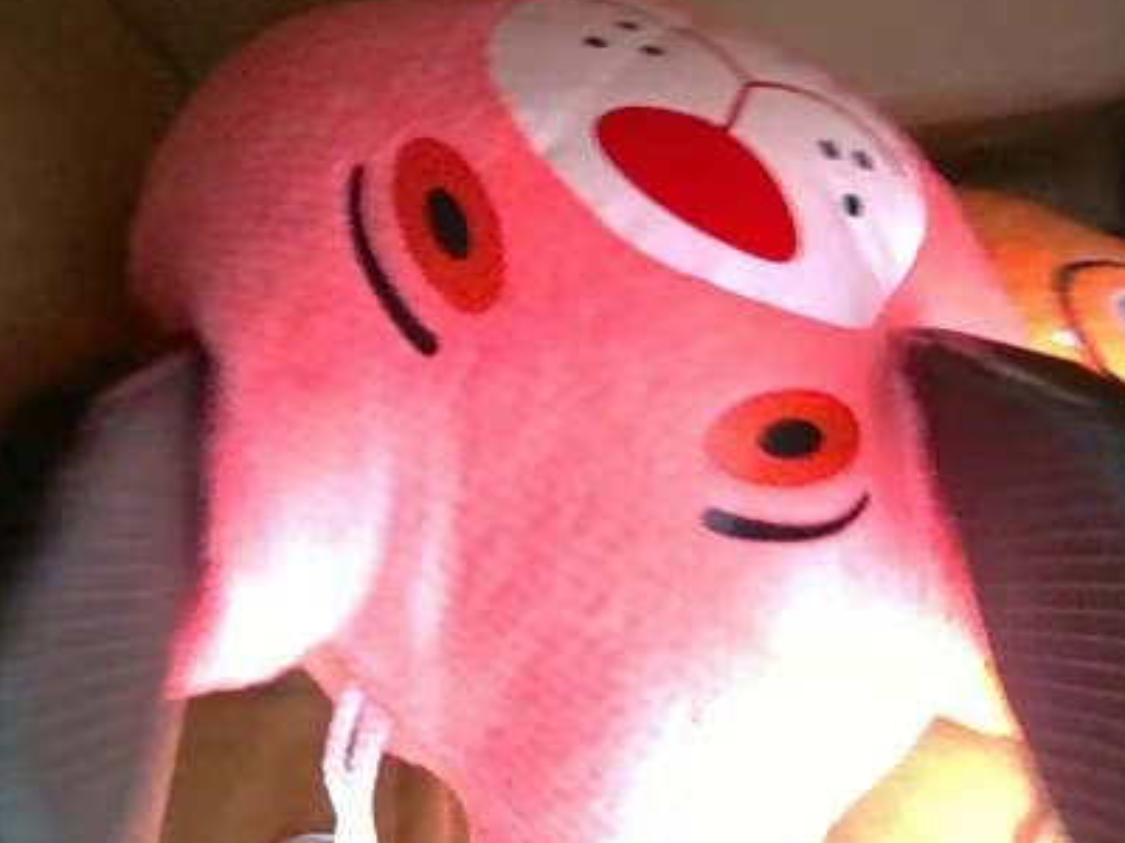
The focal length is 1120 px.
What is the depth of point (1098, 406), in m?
0.081
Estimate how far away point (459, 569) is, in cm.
9.4
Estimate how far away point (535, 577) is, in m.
0.093
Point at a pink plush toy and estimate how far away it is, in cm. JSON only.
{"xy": [547, 268], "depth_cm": 9.6}
